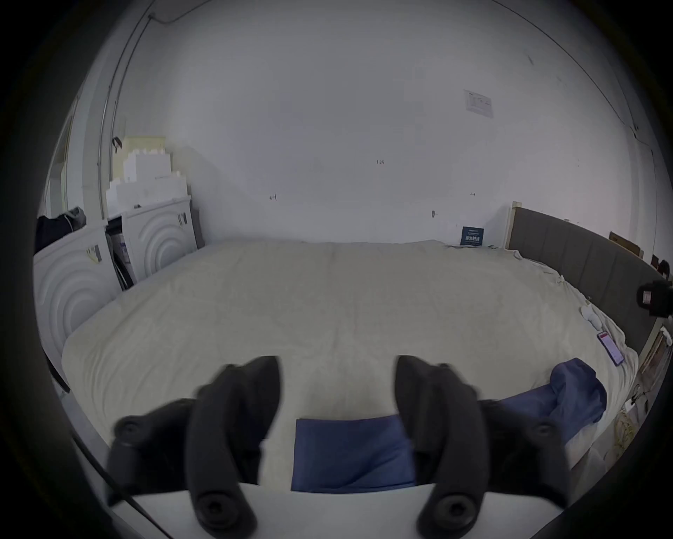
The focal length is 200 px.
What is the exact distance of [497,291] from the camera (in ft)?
1.79

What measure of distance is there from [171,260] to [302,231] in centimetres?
85.1

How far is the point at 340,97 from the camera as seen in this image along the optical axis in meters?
0.85

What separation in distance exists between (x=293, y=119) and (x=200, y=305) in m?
1.08

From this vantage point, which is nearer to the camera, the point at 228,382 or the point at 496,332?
the point at 228,382

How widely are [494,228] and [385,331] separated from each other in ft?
4.02

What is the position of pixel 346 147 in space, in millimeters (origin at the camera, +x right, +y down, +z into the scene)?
(53, -691, 980)

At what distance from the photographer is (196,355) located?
33.4 centimetres

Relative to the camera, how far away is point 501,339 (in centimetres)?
36.0

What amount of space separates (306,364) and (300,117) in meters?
1.22

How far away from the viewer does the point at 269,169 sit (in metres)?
1.06

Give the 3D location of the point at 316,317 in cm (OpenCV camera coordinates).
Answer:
(-5.1, 11.6, 47.7)

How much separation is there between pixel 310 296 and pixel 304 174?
81.2 cm

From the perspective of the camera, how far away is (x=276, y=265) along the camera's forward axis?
78.7 centimetres

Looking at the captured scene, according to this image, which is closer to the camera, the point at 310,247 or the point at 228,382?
the point at 228,382

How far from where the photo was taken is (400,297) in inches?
22.03

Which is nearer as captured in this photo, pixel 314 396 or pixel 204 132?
pixel 314 396

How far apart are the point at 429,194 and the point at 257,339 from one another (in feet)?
3.72

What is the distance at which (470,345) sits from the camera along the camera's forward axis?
14.38 inches

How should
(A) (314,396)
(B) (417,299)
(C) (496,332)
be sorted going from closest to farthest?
(A) (314,396)
(C) (496,332)
(B) (417,299)

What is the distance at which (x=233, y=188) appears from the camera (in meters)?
1.12

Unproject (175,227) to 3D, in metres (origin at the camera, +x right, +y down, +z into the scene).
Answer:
(-0.995, -0.260, 0.938)

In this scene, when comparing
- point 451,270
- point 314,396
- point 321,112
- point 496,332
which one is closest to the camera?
point 314,396
